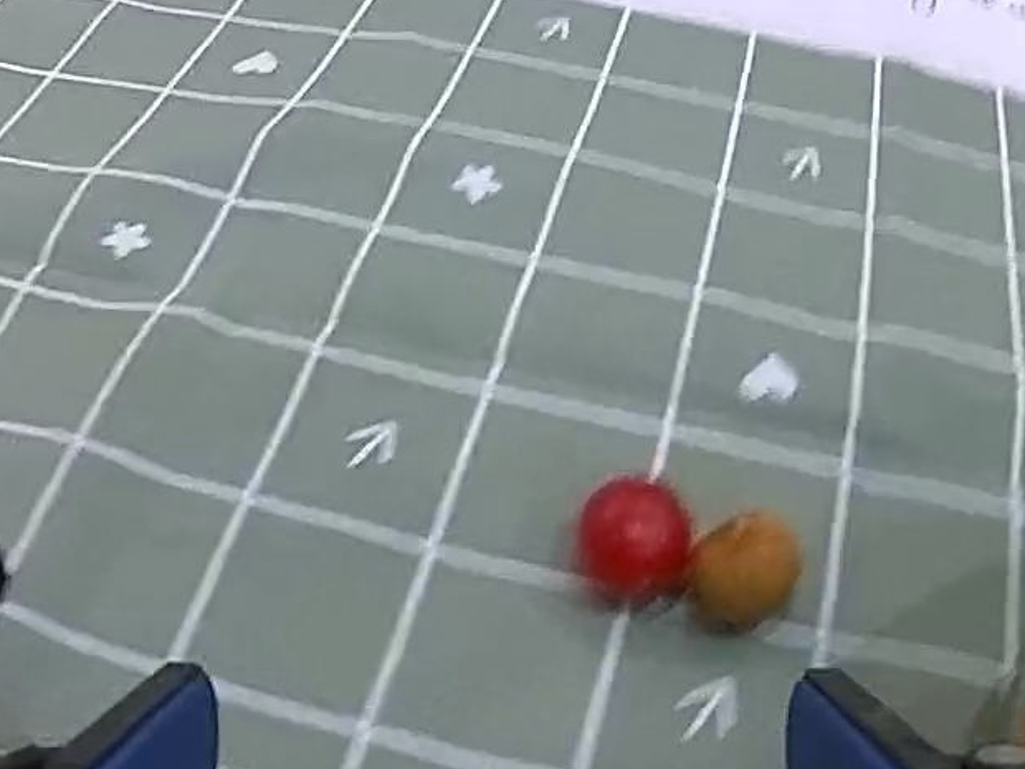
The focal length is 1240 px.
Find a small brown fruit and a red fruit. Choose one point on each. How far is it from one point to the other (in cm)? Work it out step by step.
Small brown fruit: pixel (749, 559), depth ≈ 27.1 cm
Red fruit: pixel (629, 521), depth ≈ 27.6 cm
Offset across the image ≈ 2.8 cm
Depth offset = 27.6 - 27.1 = 0.5 cm
Total distance = √(offset across the image² + depth offset²) = √(2.8² + 0.5²) = 2.8 cm
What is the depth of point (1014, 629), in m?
0.281
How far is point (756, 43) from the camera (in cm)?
43.7
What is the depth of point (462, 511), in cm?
30.0
